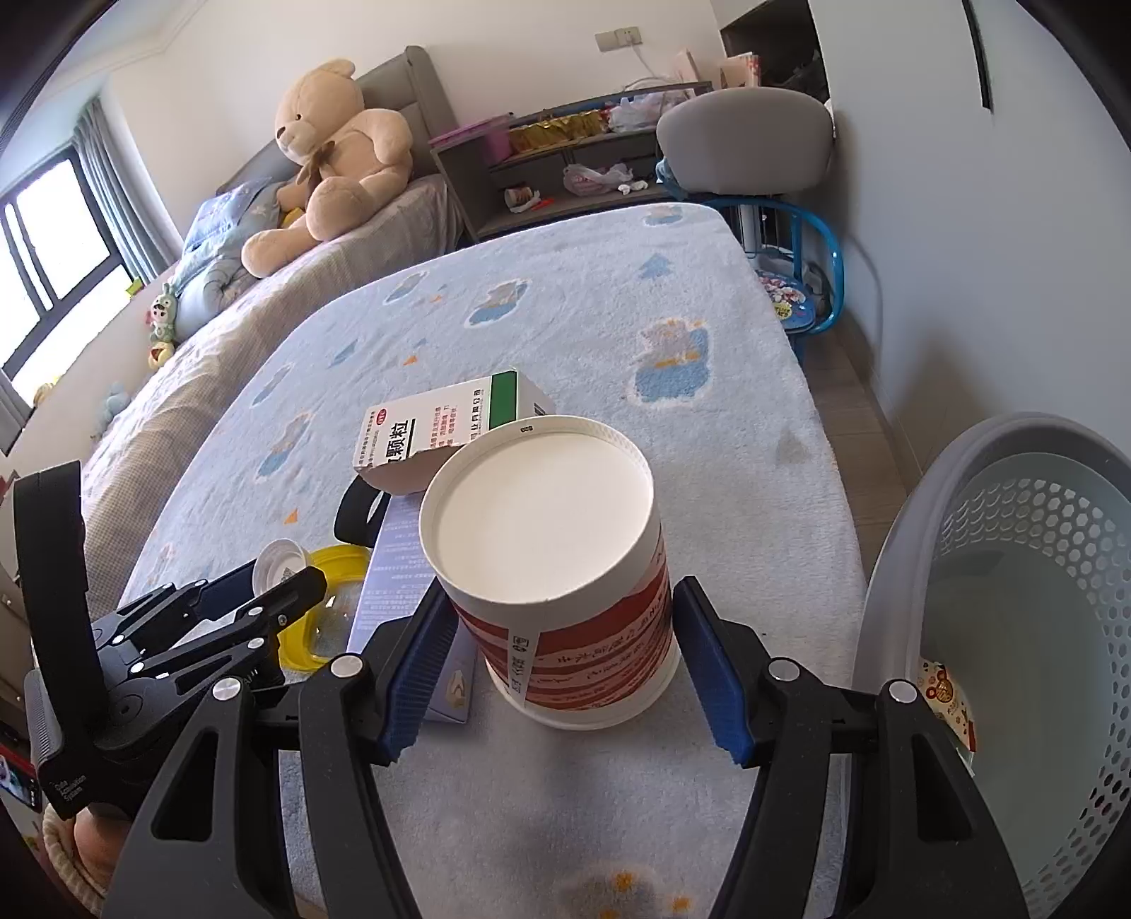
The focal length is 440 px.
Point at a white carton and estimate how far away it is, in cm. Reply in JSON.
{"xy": [410, 435], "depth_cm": 17.6}
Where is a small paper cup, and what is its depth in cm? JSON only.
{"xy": [539, 522], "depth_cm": 9.1}
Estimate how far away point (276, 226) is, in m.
1.264
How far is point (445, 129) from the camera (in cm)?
132.2
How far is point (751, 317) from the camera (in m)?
0.258
